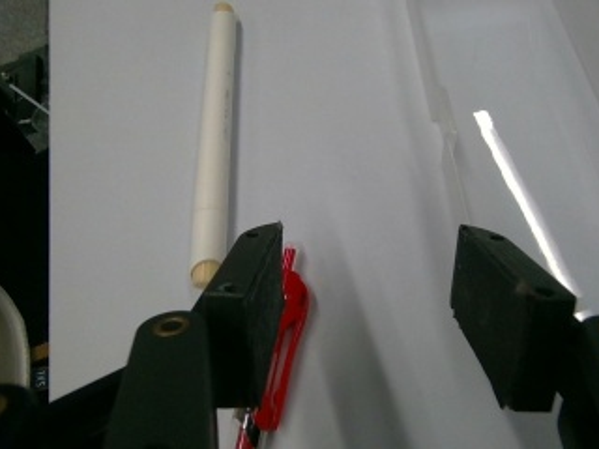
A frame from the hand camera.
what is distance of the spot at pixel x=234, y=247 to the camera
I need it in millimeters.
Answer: I'd say 90 millimeters.
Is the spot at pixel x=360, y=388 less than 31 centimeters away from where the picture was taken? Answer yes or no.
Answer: Yes.
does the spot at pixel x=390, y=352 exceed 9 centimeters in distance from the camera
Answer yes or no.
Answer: Yes.
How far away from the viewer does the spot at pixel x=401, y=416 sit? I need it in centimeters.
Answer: Its depth is about 12.4 centimeters.
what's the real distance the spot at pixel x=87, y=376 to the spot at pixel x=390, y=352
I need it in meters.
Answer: 0.107 meters or so.
